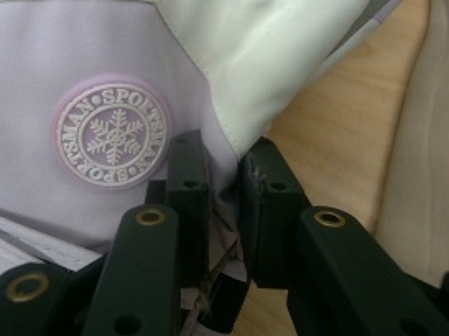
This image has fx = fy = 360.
the round lilac snowflake badge width across ... 0.03m
